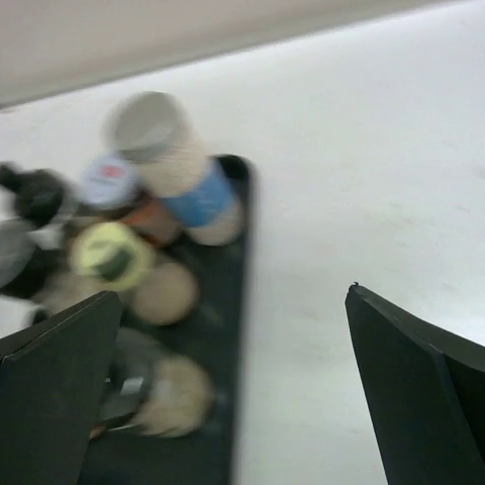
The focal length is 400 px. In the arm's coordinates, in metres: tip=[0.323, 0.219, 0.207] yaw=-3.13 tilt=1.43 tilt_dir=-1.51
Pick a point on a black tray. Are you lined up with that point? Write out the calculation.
Black tray: at (120, 459)
Spot straight below the gripper: (328, 392)
Error right in the picture ~ -0.177 m
Error up in the picture ~ -0.040 m
Picture right, in the arm's axes = (cos(yaw), sin(yaw)) = (cos(-3.13), sin(-3.13)) = (-1.000, -0.012)
Picture up, in the arm's axes = (-sin(yaw), cos(yaw)) = (0.012, -1.000)
Move = error right * picture right + error up * picture up = -0.177 * (-1.000, -0.012) + (-0.040) * (0.012, -1.000) = (0.177, 0.042) m
Goal = tip + move = (0.323, 0.219) + (0.177, 0.042) = (0.500, 0.261) m
Distance to move = sqrt(0.177**2 + 0.042**2) = 0.182 m
Lined up (within 0.02 m)? 0.182 >= 0.02, so no
